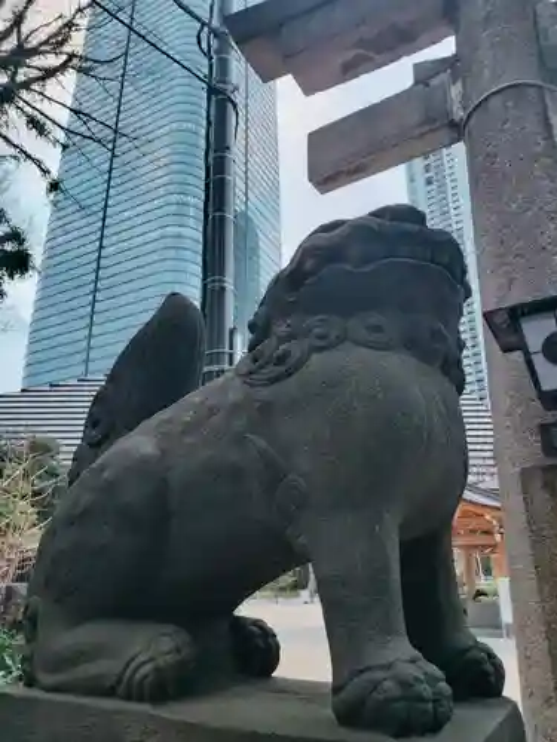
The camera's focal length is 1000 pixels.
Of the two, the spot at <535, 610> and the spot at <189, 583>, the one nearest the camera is the spot at <189, 583>.
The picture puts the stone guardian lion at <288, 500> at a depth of 175 cm.
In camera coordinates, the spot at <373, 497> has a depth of 171 cm.
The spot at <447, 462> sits 182 cm from the camera.
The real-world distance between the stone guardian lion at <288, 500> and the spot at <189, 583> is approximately 26 cm.
